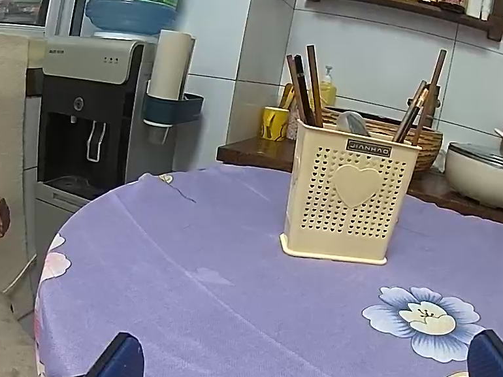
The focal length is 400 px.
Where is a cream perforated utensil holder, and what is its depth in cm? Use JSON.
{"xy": [349, 183], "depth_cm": 46.0}
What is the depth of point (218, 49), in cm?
105.4
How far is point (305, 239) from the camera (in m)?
0.482
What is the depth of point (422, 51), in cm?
129.9
